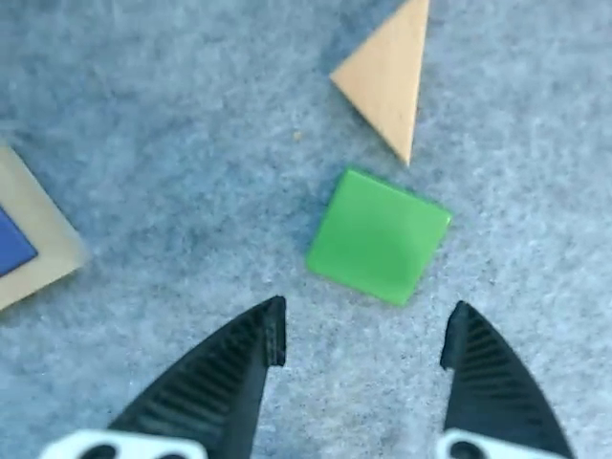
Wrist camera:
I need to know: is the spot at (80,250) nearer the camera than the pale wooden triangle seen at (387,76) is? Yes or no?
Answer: No.
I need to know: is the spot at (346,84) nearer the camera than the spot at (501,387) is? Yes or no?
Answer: No.
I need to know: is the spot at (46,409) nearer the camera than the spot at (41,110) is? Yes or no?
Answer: No.
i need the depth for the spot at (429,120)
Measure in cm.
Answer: 12.8 cm.
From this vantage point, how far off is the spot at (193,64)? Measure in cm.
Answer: 12.4 cm.
